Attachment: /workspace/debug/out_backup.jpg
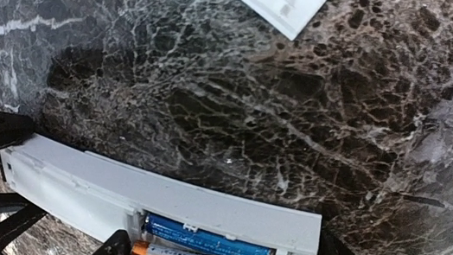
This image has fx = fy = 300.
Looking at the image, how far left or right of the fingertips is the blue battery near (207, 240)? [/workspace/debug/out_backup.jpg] 4 mm left, roughly.
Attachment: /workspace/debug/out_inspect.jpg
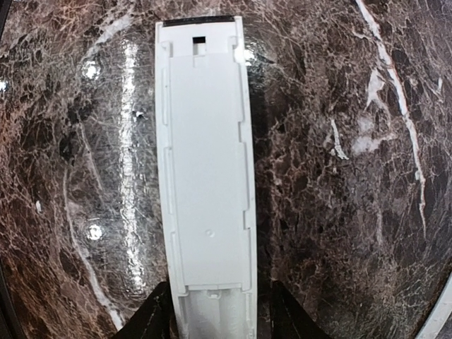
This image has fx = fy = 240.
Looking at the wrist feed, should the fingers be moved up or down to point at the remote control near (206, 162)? Up, as the camera sees it.
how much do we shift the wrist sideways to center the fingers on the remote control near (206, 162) Around 4 mm left.
